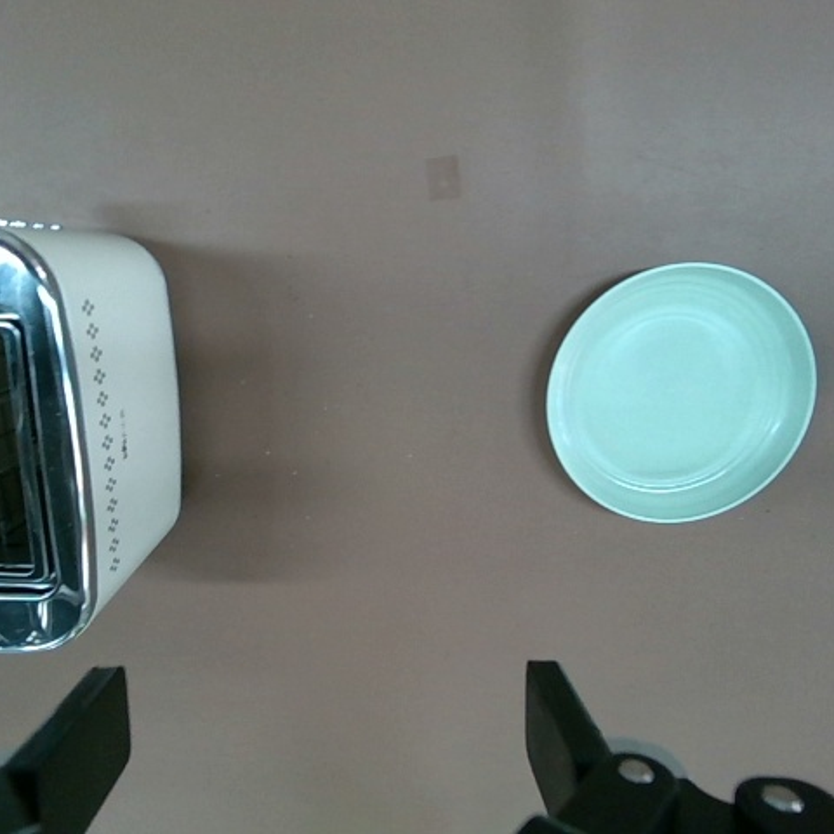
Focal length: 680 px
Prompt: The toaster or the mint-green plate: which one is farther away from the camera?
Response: The mint-green plate, I'd say.

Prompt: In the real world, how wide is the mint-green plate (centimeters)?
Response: 19.9 cm or so.

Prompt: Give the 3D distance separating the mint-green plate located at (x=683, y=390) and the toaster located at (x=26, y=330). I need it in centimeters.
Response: Approximately 45.2 cm.

